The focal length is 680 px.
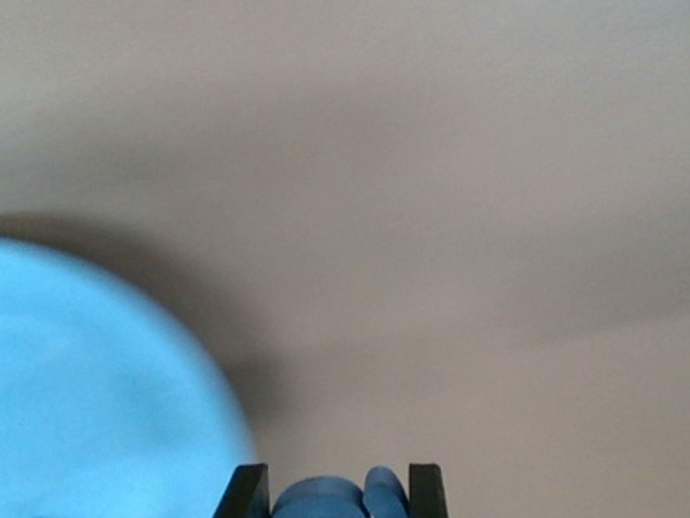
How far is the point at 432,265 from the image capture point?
0.259 meters

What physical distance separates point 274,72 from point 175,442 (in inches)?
6.01

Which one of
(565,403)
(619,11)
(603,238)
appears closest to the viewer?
(619,11)

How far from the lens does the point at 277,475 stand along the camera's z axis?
0.289m

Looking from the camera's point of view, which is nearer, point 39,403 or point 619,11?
point 619,11

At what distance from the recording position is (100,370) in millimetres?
271

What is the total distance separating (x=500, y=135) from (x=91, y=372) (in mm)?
183

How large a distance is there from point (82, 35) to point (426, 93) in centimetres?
12.2

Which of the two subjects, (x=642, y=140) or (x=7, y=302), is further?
(x=7, y=302)

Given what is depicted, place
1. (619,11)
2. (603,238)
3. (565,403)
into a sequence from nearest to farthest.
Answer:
(619,11), (603,238), (565,403)

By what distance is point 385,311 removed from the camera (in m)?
0.265

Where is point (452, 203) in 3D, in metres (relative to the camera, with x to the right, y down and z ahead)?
(0.040, -0.021, 0.251)

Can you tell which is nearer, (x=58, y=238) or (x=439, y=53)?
(x=439, y=53)

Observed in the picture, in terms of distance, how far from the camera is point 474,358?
0.270m

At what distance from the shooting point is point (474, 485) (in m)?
0.288

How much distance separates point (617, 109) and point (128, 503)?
0.826 ft

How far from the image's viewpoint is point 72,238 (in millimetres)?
261

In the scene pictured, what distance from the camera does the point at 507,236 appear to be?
254 millimetres

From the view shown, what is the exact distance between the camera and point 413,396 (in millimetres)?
276

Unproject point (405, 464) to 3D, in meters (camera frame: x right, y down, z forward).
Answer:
(0.026, 0.087, 0.285)

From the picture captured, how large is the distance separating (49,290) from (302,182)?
10.4cm

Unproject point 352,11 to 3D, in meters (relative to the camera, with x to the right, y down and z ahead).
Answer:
(0.003, -0.085, 0.232)

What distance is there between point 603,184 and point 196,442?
190 mm
